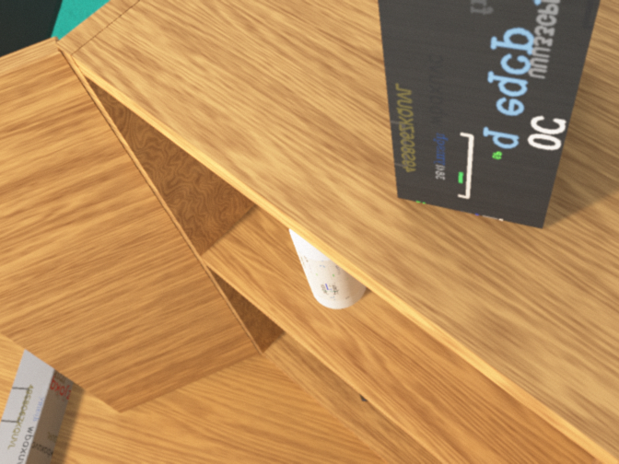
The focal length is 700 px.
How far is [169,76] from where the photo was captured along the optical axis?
13.99 inches

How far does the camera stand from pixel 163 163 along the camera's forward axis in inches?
18.76

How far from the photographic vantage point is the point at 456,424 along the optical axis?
47.4 centimetres

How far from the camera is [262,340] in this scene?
0.75 metres

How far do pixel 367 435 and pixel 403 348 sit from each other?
237 mm

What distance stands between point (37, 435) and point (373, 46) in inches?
23.30

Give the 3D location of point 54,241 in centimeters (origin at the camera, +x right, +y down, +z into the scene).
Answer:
(-18.1, 0.7, 50.2)

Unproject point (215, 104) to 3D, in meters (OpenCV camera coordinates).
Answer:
(-0.046, -0.062, 0.341)

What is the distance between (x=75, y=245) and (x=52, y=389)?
0.32 meters

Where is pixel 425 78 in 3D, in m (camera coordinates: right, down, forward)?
(0.038, -0.050, 0.226)

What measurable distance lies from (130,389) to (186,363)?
0.215 ft

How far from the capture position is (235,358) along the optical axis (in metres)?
0.77

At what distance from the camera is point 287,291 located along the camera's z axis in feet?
1.79

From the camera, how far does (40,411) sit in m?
0.75

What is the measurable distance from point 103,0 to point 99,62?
2079mm

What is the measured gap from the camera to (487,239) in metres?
0.28

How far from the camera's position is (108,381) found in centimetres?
70.6
